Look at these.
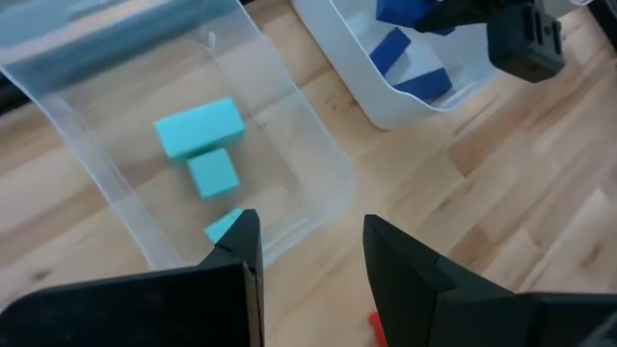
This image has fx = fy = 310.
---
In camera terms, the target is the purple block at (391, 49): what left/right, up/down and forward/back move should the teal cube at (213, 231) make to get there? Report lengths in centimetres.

Right: 15.2 centimetres, up: 17.0 centimetres, forward: 9.4 centimetres

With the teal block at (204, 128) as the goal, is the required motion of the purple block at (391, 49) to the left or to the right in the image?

Left

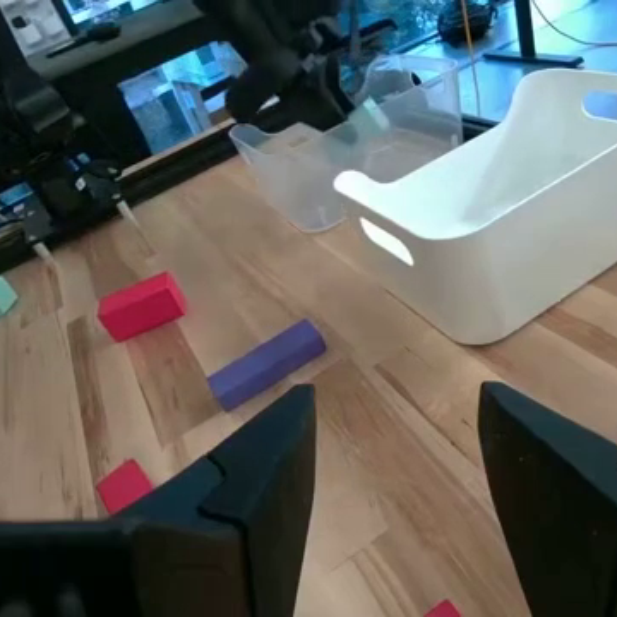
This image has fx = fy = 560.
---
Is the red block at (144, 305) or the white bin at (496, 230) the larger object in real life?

The white bin

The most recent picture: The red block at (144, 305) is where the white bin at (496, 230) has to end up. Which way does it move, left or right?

Left

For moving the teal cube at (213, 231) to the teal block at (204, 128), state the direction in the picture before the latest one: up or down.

Up

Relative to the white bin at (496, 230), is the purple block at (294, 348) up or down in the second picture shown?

Down

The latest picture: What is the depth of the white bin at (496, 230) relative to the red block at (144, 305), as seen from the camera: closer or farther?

Closer

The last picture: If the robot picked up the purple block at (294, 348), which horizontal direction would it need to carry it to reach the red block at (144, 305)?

Left

